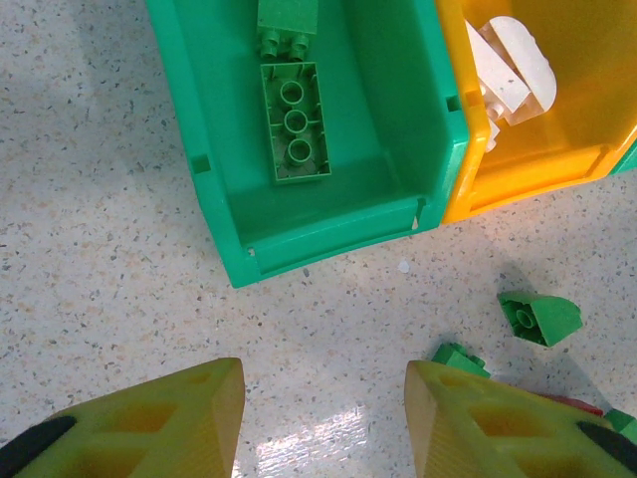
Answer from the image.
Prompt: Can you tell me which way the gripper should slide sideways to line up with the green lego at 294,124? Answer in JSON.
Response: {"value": "left"}

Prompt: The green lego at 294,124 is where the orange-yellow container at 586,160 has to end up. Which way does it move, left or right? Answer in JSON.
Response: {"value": "left"}

